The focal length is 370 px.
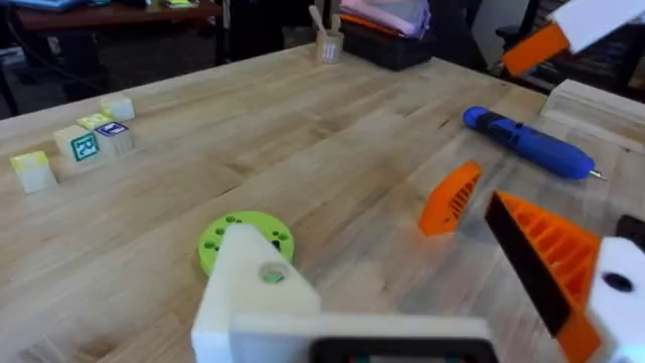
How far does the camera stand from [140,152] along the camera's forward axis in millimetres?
462

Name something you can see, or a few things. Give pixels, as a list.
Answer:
- holder (222, 235)

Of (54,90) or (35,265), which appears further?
(54,90)

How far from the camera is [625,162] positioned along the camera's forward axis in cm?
60.4

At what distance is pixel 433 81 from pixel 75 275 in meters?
0.725

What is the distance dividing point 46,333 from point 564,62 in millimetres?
1883

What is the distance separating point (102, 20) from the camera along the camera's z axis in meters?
1.214

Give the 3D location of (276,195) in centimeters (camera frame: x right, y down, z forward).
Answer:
(-5.0, 1.2, 43.0)

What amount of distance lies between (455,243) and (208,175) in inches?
11.65

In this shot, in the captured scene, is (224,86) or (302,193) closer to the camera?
(302,193)

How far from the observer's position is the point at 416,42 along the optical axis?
794 mm

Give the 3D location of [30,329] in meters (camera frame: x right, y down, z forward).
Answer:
(-0.216, 0.107, 0.274)

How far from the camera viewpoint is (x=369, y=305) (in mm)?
327

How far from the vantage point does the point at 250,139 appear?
0.519 metres

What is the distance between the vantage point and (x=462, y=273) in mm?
369

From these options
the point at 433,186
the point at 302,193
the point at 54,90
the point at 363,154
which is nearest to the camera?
the point at 302,193

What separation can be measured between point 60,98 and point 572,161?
2541 mm

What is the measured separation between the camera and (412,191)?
0.469m
